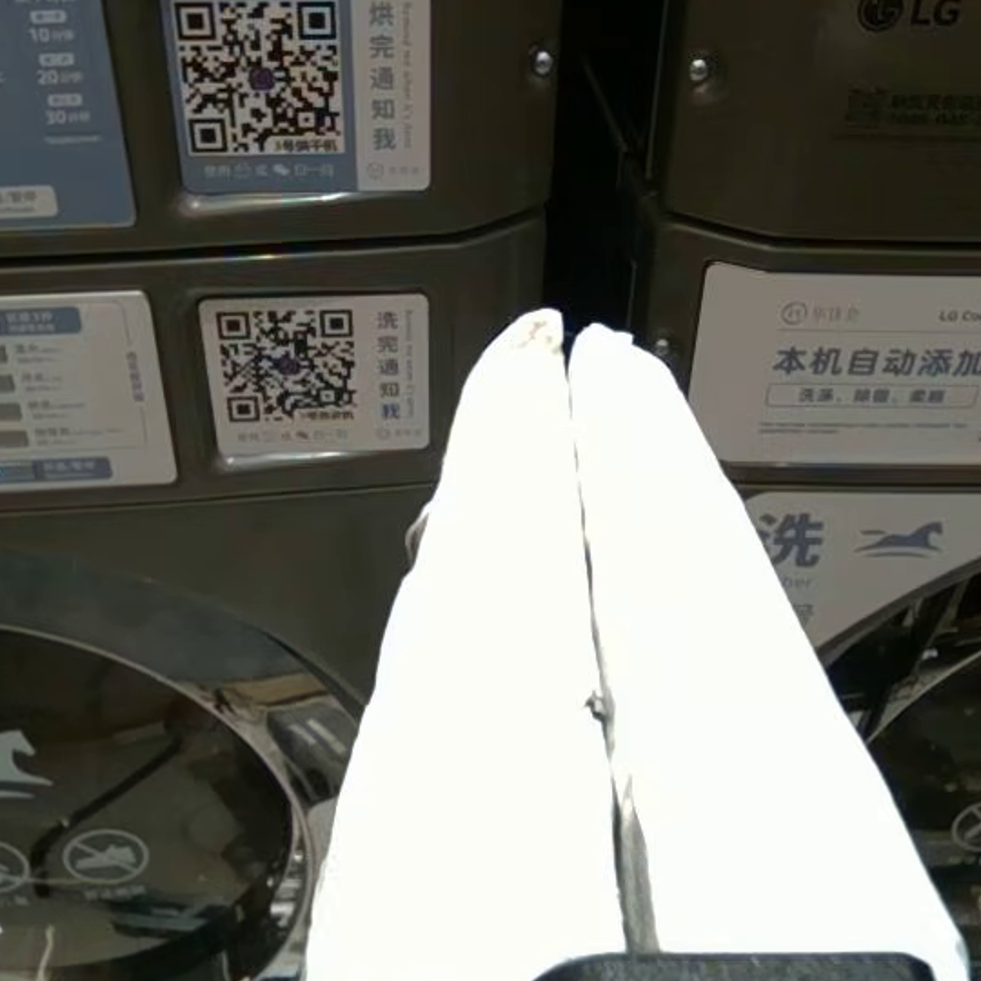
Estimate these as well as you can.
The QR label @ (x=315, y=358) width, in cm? It measures about 10.0 centimeters.
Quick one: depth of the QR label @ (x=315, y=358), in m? Close to 0.548 meters.
